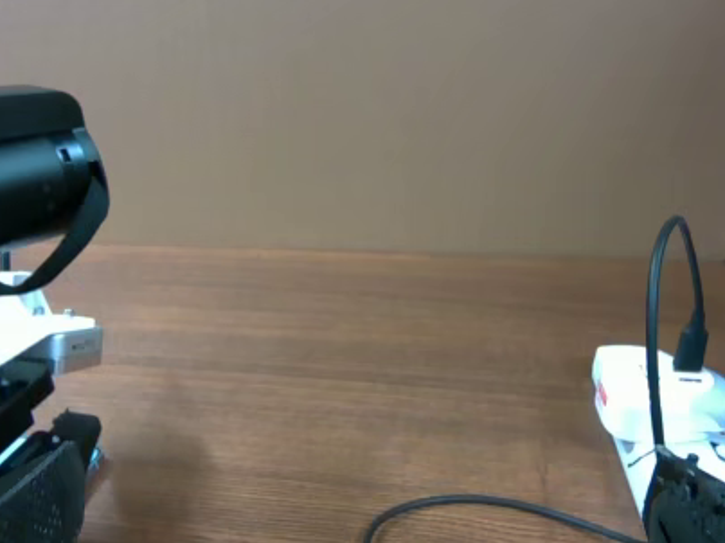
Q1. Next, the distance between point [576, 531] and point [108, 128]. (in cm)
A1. About 57.4 cm.

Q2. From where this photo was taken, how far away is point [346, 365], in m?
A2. About 0.449 m.

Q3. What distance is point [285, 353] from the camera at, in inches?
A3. About 18.4 in.

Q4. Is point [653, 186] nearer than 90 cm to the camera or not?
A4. Yes.

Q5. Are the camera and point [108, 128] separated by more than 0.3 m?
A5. Yes.

